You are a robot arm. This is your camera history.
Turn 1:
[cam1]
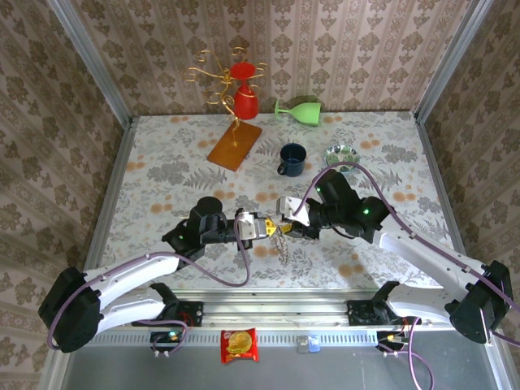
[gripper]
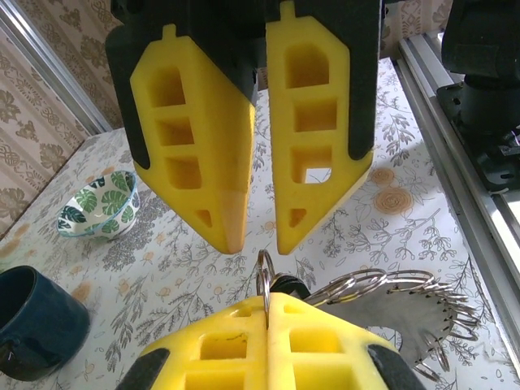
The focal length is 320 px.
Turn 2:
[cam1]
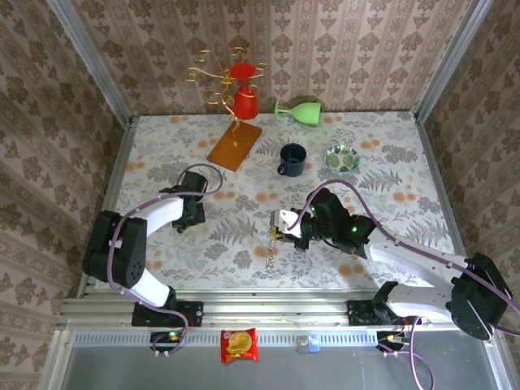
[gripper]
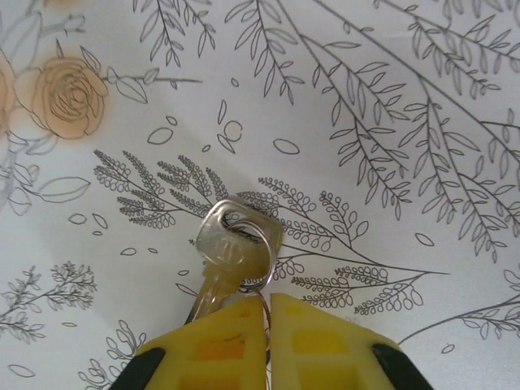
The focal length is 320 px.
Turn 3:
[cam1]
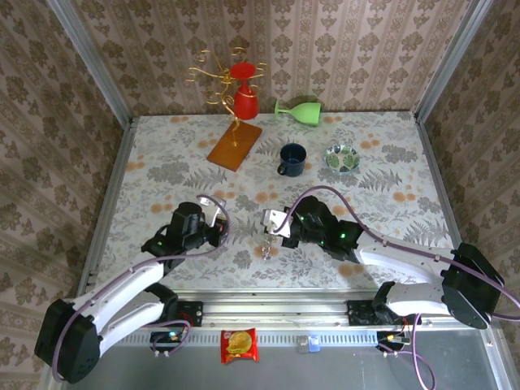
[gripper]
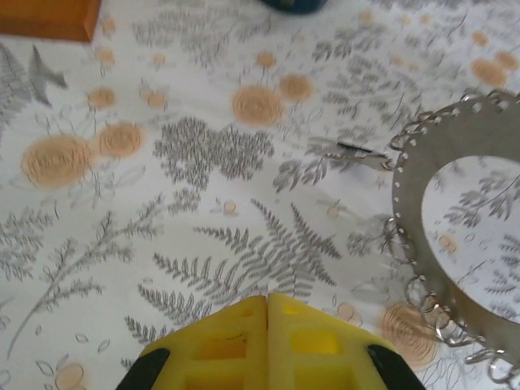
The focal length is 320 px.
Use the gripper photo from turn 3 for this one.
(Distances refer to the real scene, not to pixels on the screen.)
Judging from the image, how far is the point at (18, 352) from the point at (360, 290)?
Approximately 194 millimeters

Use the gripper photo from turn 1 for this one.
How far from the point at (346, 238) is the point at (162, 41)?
Approximately 280 millimeters

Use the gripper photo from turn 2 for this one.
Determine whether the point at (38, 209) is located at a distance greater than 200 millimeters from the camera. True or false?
False

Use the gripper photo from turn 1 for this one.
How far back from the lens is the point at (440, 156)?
Approximately 365 millimeters

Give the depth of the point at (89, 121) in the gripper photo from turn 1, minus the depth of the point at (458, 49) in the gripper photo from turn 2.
700 millimeters

